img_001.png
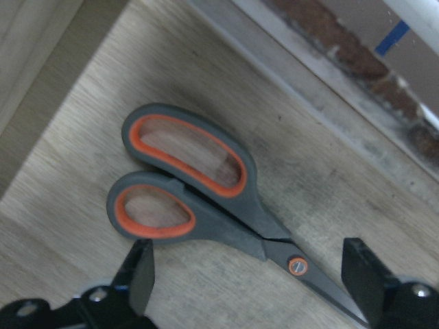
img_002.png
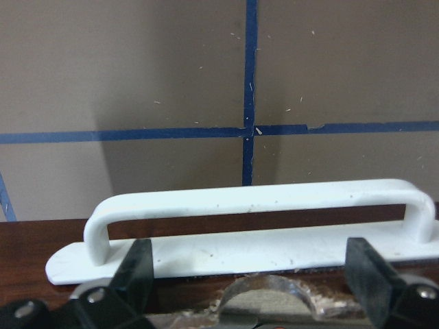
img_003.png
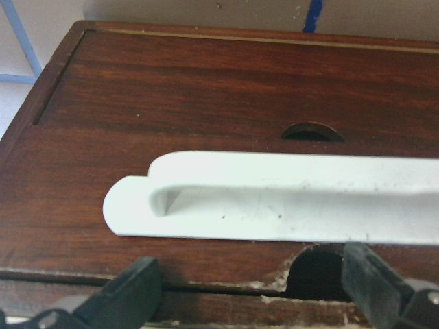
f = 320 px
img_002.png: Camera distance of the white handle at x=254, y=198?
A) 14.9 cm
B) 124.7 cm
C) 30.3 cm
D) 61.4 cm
A
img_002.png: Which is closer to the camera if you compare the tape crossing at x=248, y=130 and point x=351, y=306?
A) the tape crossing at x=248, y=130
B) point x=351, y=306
B
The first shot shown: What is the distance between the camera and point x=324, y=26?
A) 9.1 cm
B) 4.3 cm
A
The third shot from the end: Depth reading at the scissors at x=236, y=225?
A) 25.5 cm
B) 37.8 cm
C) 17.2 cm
C
